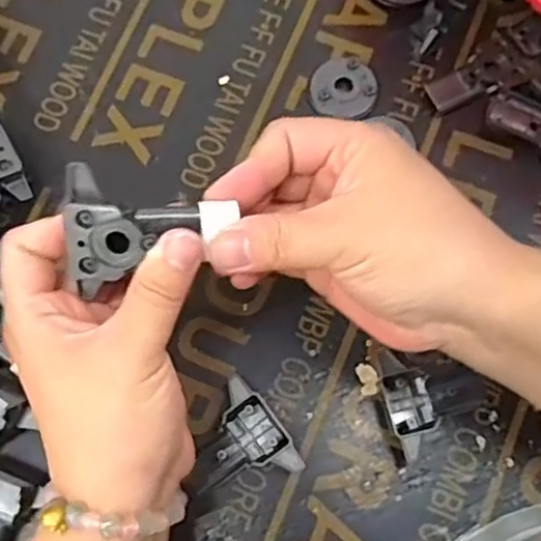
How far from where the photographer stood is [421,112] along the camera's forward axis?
0.42m

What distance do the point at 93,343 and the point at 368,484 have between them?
0.17m

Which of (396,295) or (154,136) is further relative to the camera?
(154,136)

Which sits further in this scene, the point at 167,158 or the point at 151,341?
the point at 167,158

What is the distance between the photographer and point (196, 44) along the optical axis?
0.43 meters

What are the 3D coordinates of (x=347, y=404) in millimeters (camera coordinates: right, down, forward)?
(42, 74, 367)

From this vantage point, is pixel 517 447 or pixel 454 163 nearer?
pixel 517 447

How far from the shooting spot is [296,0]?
44.5 centimetres

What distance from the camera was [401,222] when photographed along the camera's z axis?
0.27 meters

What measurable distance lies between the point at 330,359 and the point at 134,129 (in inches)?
7.18

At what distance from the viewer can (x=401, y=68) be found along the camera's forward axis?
43.0 centimetres

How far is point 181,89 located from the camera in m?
0.42

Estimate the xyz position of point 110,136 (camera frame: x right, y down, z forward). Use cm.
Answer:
(-9.8, -8.0, 41.5)

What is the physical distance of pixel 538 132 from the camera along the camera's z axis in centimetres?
41.8

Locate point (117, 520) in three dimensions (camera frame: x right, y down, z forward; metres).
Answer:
(-0.061, 0.099, 0.255)

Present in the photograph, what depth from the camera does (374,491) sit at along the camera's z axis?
1.159ft

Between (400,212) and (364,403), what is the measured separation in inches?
5.47

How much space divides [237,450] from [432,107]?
23.1cm

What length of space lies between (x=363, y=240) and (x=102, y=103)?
0.23 meters

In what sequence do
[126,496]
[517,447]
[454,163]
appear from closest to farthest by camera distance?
[126,496] → [517,447] → [454,163]

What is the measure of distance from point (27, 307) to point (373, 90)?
0.25 meters

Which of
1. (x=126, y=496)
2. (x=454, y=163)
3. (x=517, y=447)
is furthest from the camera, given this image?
(x=454, y=163)

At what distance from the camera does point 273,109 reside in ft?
1.38
